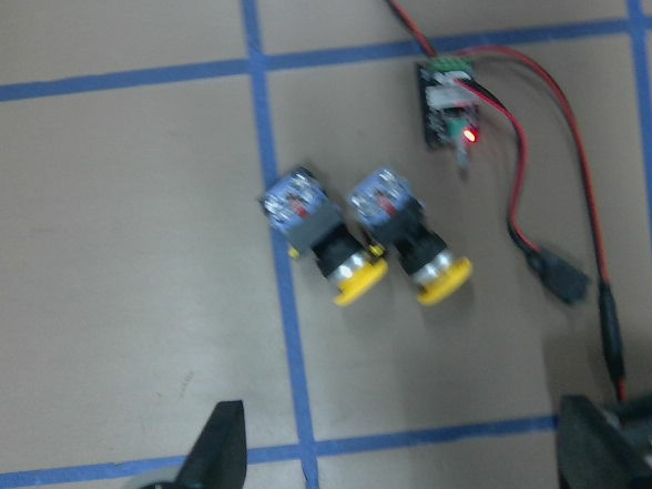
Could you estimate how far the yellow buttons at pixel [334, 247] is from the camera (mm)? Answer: 292 mm.
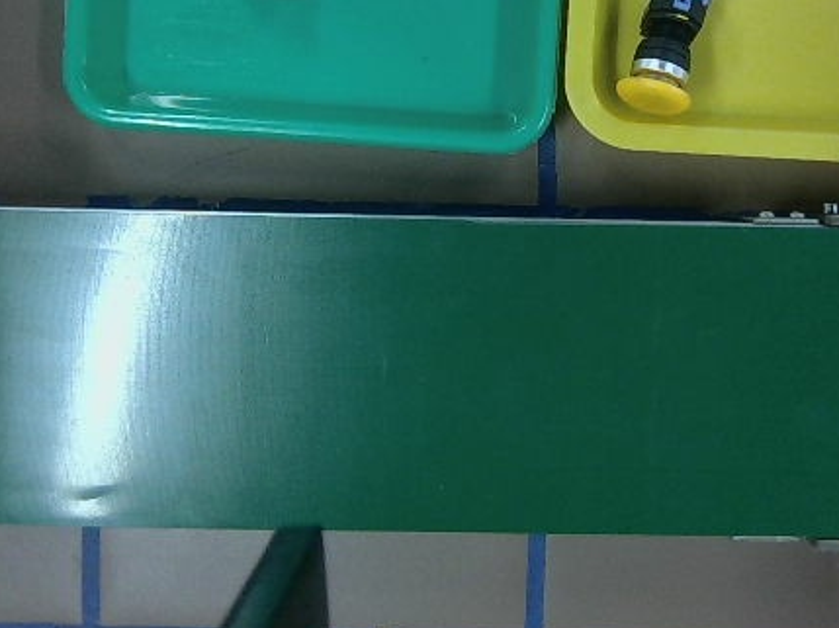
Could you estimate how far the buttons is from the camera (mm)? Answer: 455 mm.
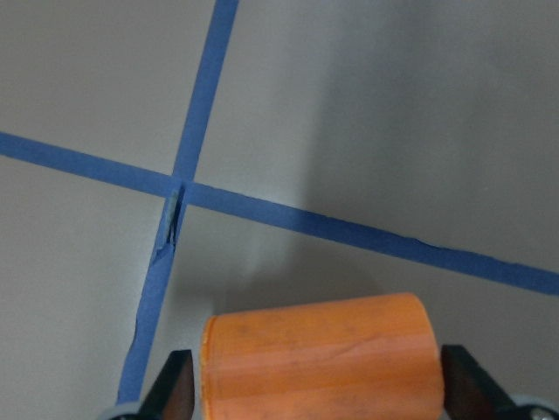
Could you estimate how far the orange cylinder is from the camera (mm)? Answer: 139 mm.
